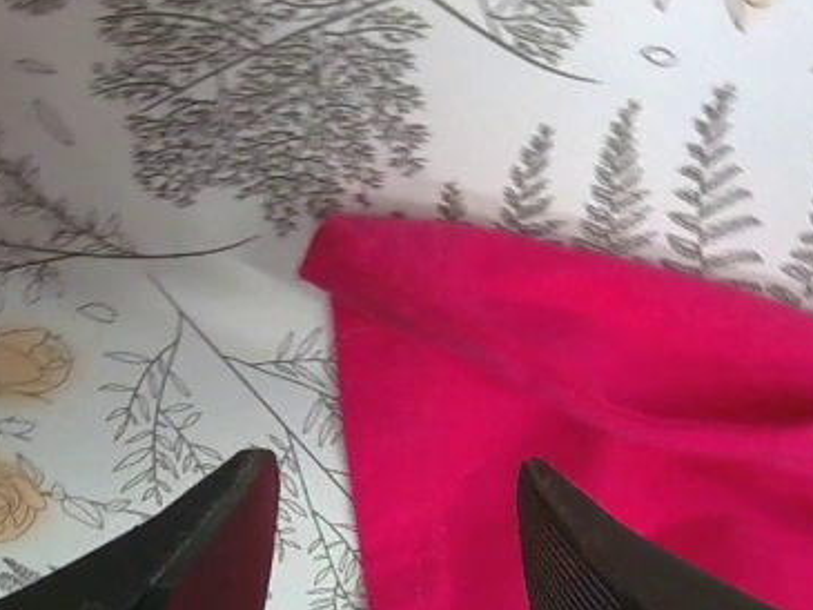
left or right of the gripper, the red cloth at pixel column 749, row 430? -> right
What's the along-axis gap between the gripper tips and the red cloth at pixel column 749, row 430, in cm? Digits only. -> 3.0
